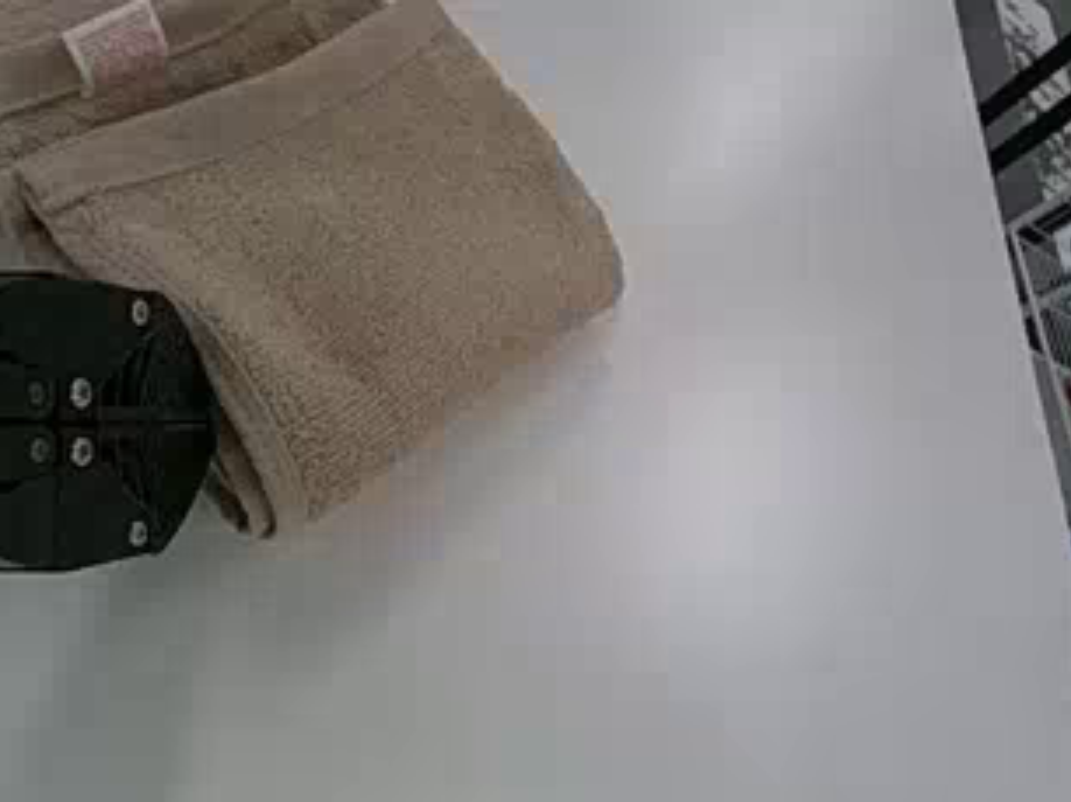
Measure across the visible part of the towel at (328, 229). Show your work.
Real size ≈ 12.7 cm
Edge pixels: (235, 85), (447, 415)
Size in pixels = √((447 − 235)² + (415 − 85)²) = 392 px
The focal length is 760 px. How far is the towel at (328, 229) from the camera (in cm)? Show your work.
Distance from the camera = focal length × real size / size in pixels = 760 × 12.7 / 392 = 24.6 cm
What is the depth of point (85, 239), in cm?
20.5
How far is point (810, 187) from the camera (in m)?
0.433
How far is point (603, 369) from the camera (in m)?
0.306
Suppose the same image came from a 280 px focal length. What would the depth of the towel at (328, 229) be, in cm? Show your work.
Distance from the camera = focal length × real size / size in pixels = 280 × 12.7 / 392 = 9.1 cm
